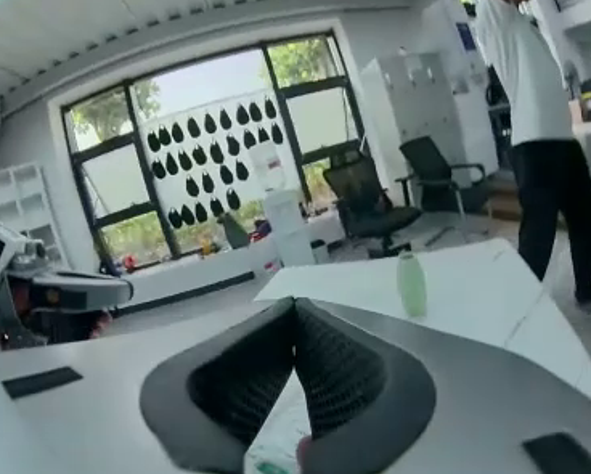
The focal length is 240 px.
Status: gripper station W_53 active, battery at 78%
Prompt: Depth to the spot at pixel [411, 283], please. (Unit: metres) Answer in JSON.
Response: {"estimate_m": 0.44}

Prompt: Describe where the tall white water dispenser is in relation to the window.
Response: The white water dispenser is standing in front of the window, toward its right side.

Prompt: What's the depth to the spot at [421, 142] (metres)? Answer in JSON.
Response: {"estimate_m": 1.97}

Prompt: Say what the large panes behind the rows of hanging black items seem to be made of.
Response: Clear glass

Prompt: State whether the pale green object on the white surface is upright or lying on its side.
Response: Upright

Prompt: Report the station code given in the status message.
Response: W_53

Prompt: Measure the straight-line distance from the spot at [386, 183] to the spot at pixel [411, 283]. (Unit: metres) Answer in JSON.
Response: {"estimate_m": 2.54}

